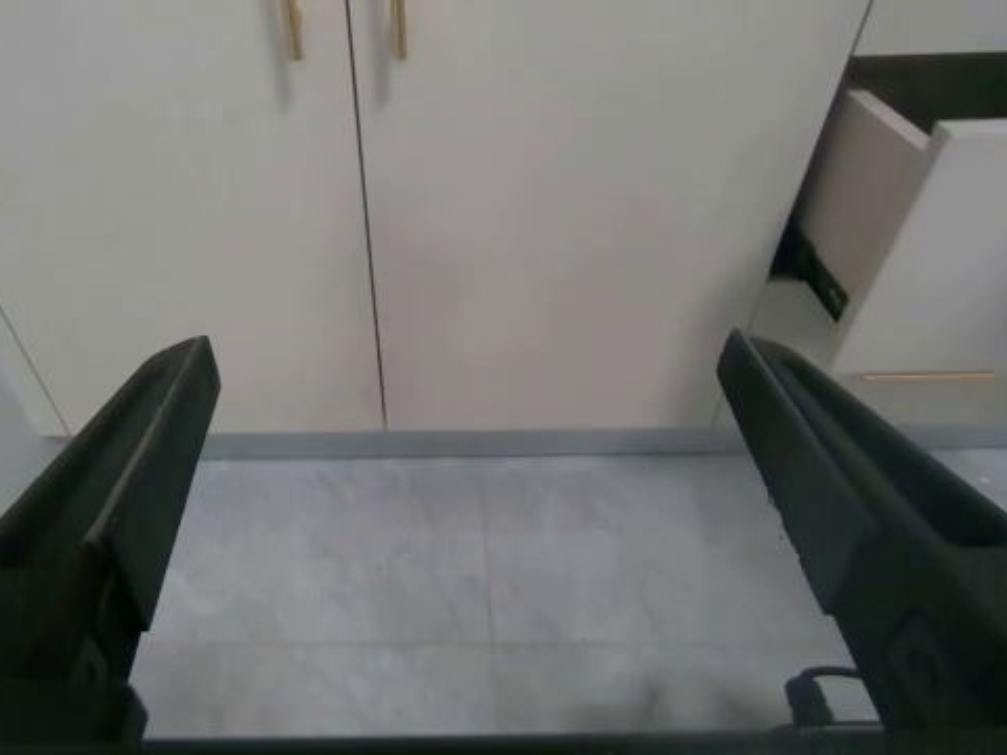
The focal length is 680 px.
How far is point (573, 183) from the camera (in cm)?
65.6
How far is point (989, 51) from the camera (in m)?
0.58
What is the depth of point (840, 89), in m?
0.61
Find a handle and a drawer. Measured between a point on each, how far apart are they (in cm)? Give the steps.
Handle: at (397, 45), depth ≈ 54.9 cm
Drawer: at (949, 198), depth ≈ 52.3 cm
Offset in the image plane ≈ 45.1 cm
Depth offset = 54.9 - 52.3 = 2.6 cm
Distance = √(offset in the image plane² + depth offset²) = √(45.1² + 2.6²) = 45.2 cm
